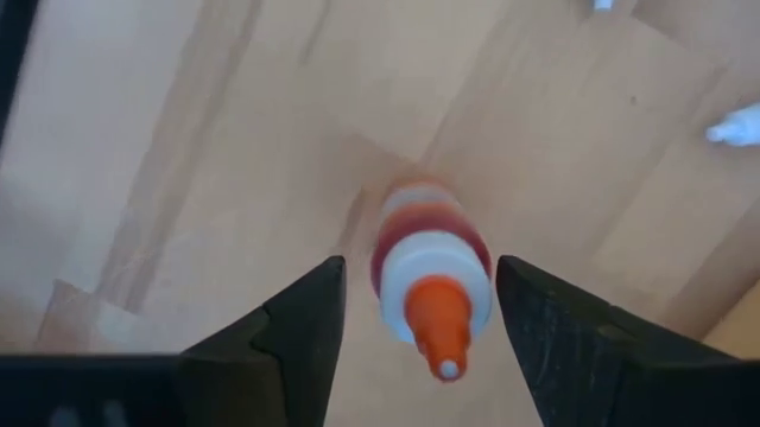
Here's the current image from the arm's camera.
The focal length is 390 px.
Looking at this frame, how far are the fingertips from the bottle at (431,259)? Around 15 mm, I'd say.
